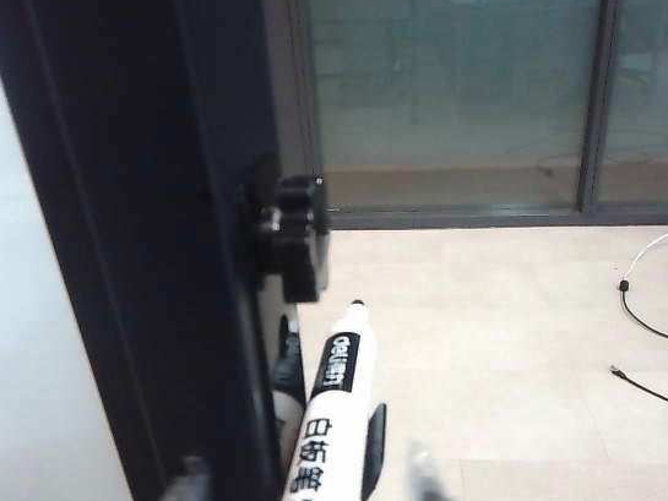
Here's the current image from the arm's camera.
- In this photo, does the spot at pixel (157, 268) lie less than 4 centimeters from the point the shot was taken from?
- nope
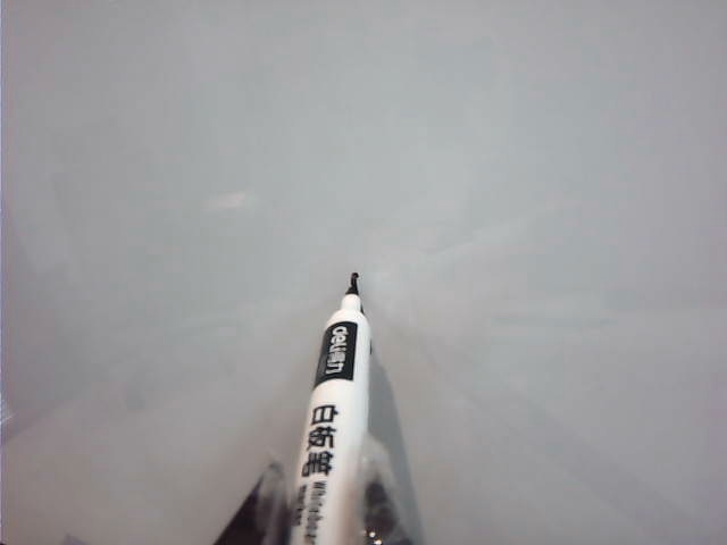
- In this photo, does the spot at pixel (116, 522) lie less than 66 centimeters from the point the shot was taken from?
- yep
